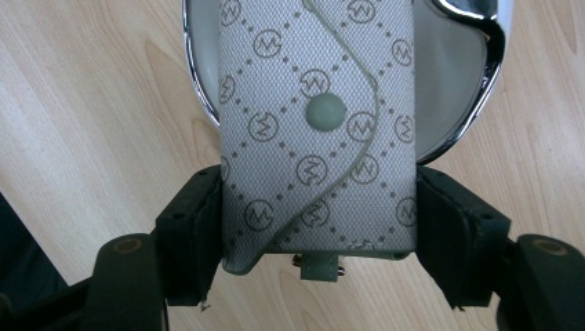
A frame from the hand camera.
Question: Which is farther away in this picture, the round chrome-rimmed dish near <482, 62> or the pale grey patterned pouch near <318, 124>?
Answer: The round chrome-rimmed dish.

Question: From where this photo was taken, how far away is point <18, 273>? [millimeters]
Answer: 259 mm.

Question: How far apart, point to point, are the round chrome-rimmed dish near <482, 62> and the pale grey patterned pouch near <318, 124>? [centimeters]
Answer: 7.5 cm.

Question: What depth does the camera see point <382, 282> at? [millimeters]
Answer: 237 mm.

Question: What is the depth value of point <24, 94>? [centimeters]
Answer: 18.5 cm.

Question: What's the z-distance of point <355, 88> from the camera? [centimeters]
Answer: 7.3 cm.

